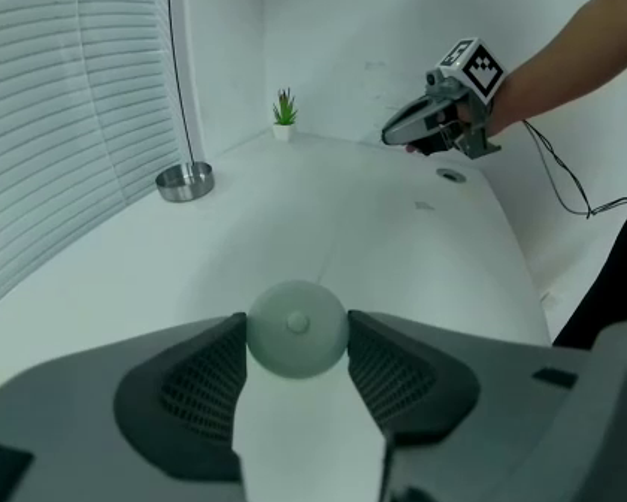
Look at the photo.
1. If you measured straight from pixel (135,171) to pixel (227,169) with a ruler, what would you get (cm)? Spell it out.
Eighteen centimetres.
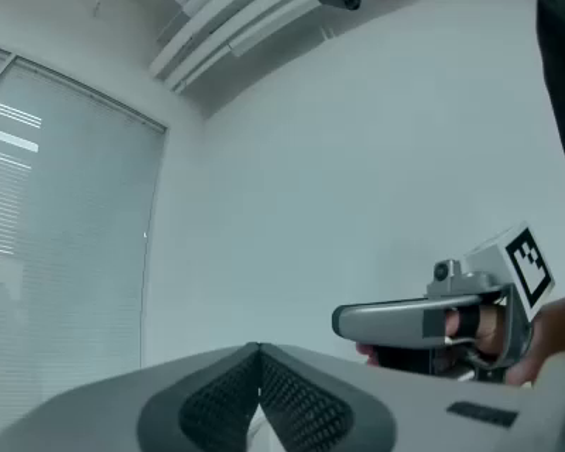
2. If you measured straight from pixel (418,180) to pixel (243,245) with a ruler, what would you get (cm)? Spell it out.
Seventy-nine centimetres.
